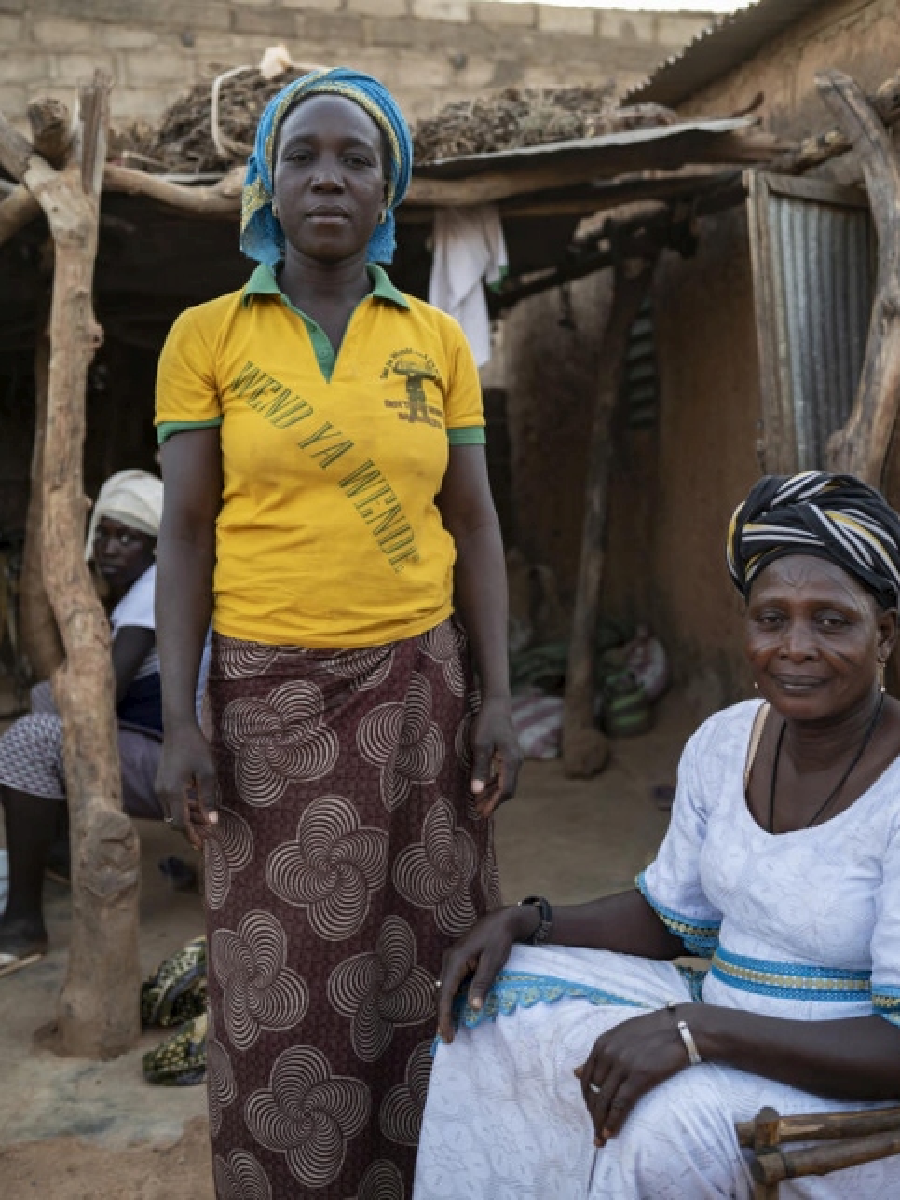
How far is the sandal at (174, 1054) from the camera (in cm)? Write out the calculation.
Edge pixels: (197, 1015), (197, 1084)
Actual size ~ 17.2 cm
Size in pixels = 1084 - 1015 = 69 px
Focal length ~ 1280 px
Depth = focal length * actual size / size in pixels = 1280 * 17.2 / 69 = 319.1 cm
